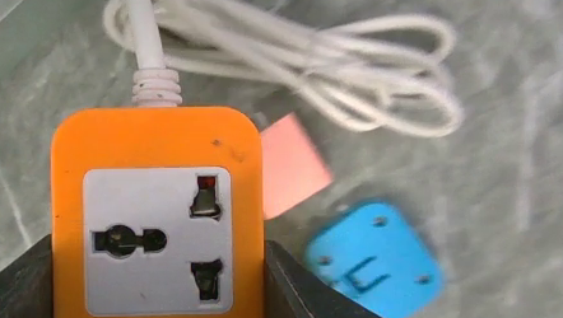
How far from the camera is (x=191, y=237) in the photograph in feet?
0.41

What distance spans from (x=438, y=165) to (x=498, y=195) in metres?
0.04

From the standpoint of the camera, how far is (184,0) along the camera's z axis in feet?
0.97

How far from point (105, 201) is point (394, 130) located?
0.726ft

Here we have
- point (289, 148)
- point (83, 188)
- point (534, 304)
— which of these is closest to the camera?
point (83, 188)

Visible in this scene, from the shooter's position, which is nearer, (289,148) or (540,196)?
(289,148)

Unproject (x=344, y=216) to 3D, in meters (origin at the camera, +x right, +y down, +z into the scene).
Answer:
(0.033, 0.032, 0.311)

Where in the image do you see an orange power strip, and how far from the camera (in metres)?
[158, 262], 0.122 metres

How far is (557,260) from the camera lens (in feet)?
1.09

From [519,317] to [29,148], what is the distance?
29.7cm

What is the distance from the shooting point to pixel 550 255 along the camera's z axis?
331mm

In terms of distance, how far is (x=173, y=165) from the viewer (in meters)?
0.13

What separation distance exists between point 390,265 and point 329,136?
7.7 cm

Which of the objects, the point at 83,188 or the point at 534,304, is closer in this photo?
the point at 83,188

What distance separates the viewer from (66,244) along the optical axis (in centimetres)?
11.9

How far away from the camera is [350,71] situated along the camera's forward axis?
306 millimetres

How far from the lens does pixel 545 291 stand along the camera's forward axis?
33.3 cm

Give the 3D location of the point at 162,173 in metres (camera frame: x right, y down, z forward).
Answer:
(-0.028, 0.003, 0.125)
